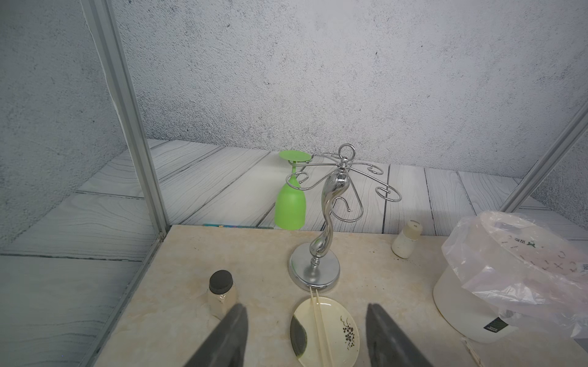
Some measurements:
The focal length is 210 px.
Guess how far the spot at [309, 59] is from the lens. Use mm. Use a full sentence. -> In this image, the depth of the spot at [309, 59] is roughly 462 mm.
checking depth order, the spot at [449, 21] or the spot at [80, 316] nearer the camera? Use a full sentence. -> Checking the spot at [449, 21] against the spot at [80, 316], the one with less depth is the spot at [80, 316].
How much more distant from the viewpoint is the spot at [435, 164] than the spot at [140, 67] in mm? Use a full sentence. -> The depth of the spot at [435, 164] exceeds that of the spot at [140, 67] by 194 mm.
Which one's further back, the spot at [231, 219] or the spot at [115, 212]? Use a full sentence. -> Seen from the camera, of the spot at [231, 219] and the spot at [115, 212] the further one is the spot at [231, 219].
